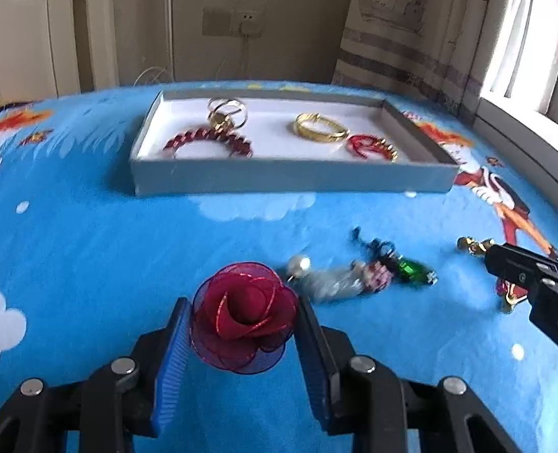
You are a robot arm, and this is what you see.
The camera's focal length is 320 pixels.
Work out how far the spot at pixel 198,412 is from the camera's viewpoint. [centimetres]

The depth is 12.1 centimetres.

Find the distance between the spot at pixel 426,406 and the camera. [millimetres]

About 65 millimetres from the camera.

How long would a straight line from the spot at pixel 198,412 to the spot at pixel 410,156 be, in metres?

About 0.320 metres apart.

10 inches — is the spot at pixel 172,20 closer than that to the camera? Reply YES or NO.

NO

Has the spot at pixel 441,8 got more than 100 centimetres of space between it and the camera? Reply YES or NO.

NO

